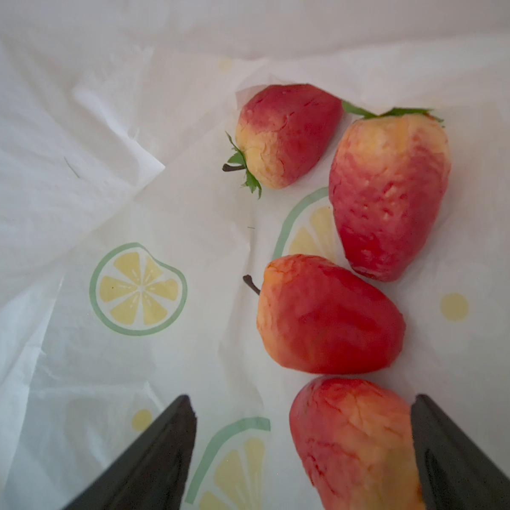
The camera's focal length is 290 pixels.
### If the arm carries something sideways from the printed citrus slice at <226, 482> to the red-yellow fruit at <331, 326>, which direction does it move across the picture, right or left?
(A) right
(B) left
A

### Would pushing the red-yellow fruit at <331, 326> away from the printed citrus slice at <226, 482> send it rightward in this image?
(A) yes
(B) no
A

